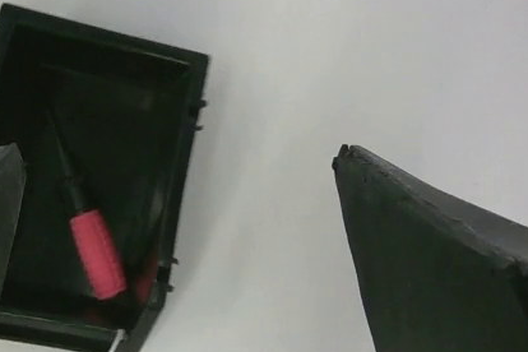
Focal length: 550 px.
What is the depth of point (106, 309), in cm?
33.1
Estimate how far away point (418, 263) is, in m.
0.10
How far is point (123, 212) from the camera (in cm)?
36.2
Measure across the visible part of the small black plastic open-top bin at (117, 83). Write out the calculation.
Physical span: about 18.1 cm
Opposite edges: (42, 344), (98, 29)
Span in pixels = sqrt((98 - 42)^2 + (344 - 29)^2) = 320 px
